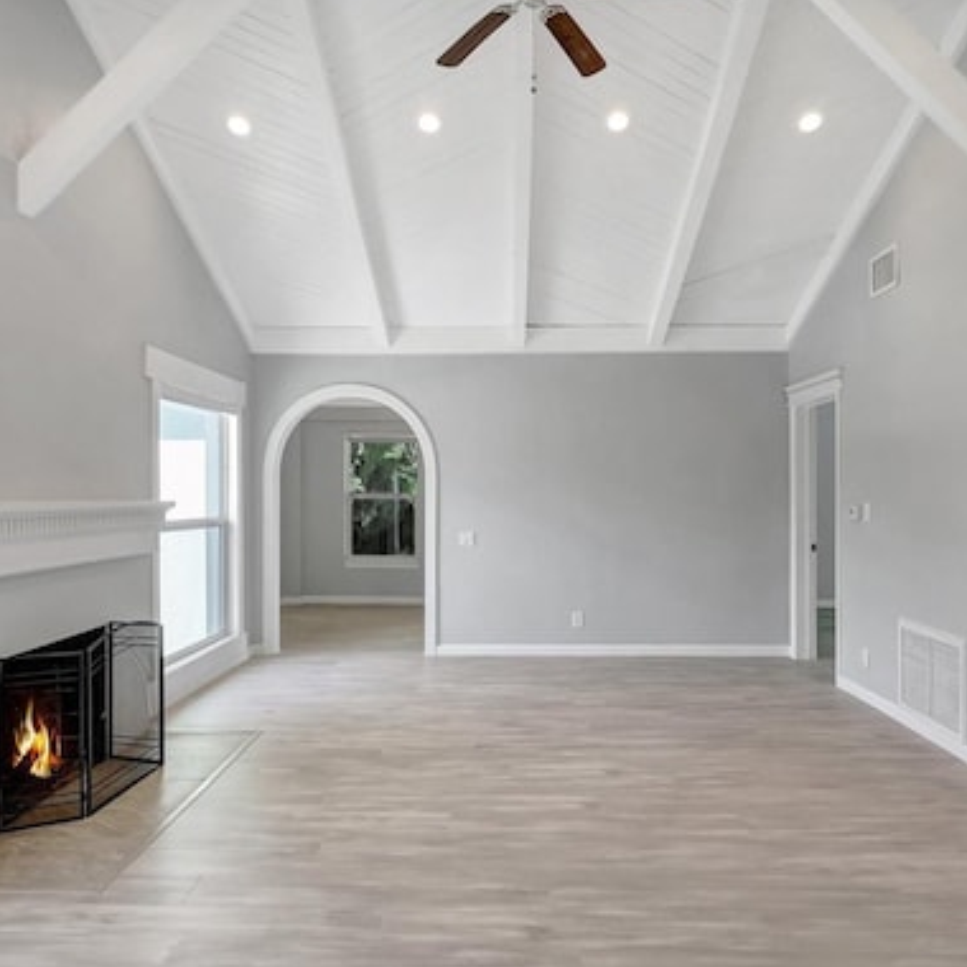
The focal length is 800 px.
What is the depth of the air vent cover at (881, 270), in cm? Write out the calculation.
Edges: (893, 244), (874, 297)
Actual span ≈ 34.2 cm
Apparent span = √((893 - 874)² + (297 - 244)²) = 56 px
Depth = focal length · actual span / apparent span = 800 · 34.2 / 56 = 488.6 cm
